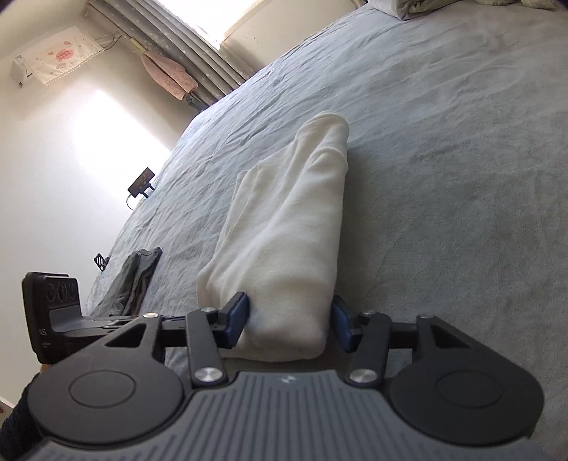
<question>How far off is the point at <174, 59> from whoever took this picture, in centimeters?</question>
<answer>Looks like 212.3 centimeters.</answer>
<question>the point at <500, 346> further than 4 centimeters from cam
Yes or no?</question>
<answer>yes</answer>
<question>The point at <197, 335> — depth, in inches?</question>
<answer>Estimated at 3.0 inches.</answer>
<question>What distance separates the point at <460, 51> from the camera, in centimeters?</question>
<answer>Around 23.5 centimeters.</answer>
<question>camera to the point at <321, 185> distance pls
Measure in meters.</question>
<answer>About 0.174 meters.</answer>
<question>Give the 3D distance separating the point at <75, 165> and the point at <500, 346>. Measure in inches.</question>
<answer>Straight line: 94.7 inches.</answer>
